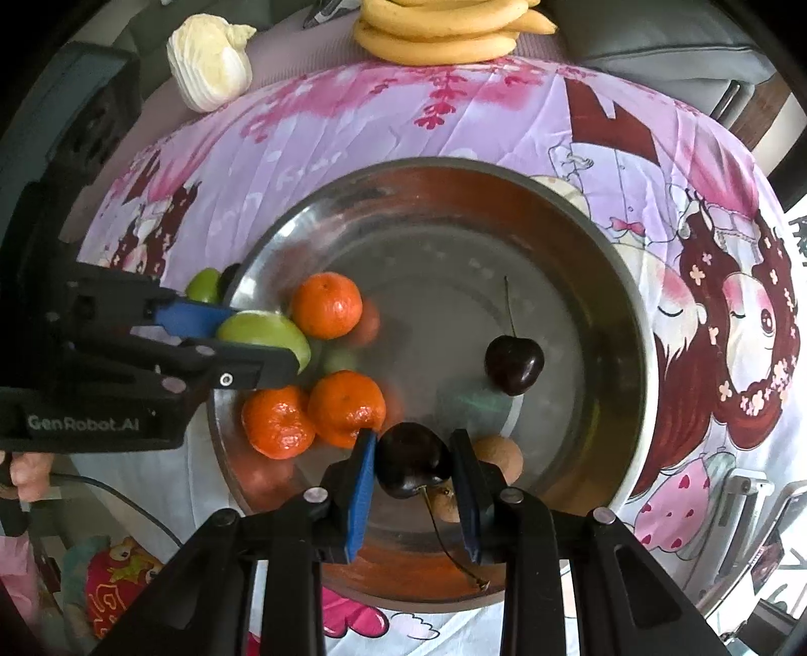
Not the length, the width: how wide is the orange fruit at (326, 306)?
Options: 2.1 cm | 3.6 cm | 6.2 cm
3.6 cm
How much distance lies between the steel bowl at (429, 235) and the dark fruit at (413, 458), point to point?
Options: 24.6 cm | 48.5 cm | 95.9 cm | 12.4 cm
12.4 cm
So how far away from us is the orange fruit at (326, 306) in this picture?
Options: 81.9 cm | 25.9 cm | 46.1 cm | 14.6 cm
14.6 cm
